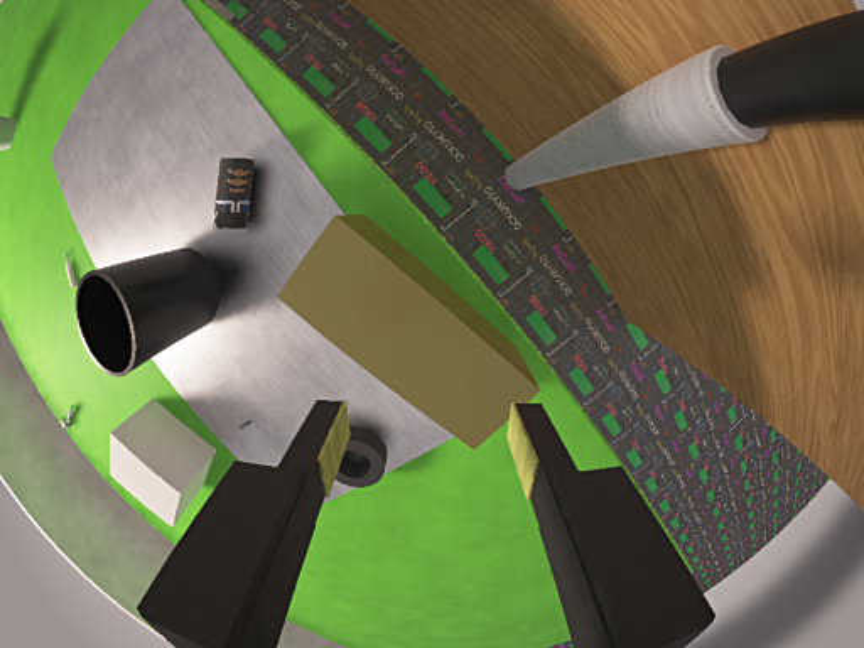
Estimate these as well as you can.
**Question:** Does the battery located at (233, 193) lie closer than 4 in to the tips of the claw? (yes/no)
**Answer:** no

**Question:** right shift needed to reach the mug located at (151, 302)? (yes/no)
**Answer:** no

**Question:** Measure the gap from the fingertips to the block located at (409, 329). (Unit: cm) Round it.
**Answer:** 6 cm

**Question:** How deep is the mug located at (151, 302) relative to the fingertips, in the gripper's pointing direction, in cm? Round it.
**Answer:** 5 cm

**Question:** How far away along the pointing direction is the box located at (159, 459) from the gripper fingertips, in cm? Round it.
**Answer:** 8 cm

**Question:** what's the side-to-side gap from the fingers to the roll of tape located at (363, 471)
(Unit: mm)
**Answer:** left by 58 mm

